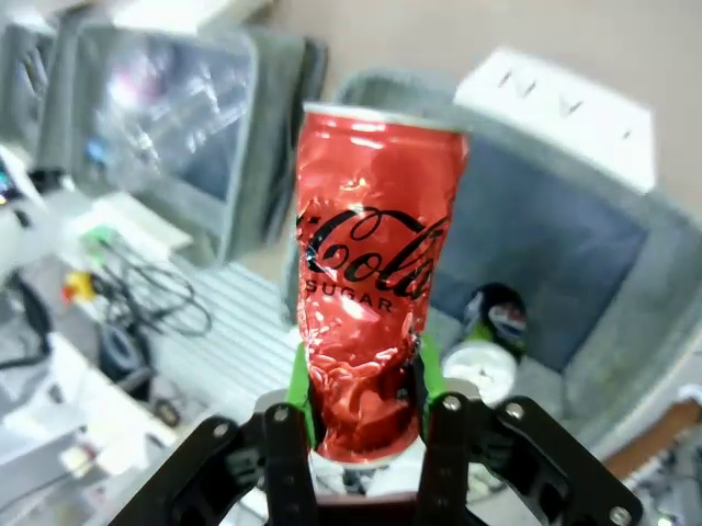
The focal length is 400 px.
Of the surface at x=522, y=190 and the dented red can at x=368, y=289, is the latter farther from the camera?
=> no
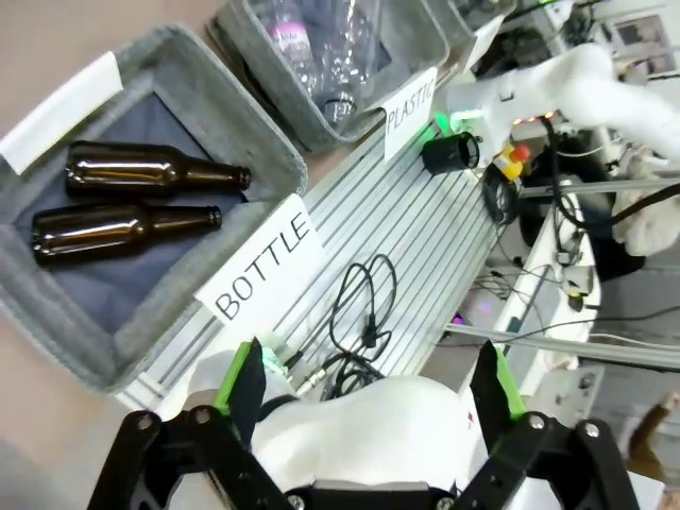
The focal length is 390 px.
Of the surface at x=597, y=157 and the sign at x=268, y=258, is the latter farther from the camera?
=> no
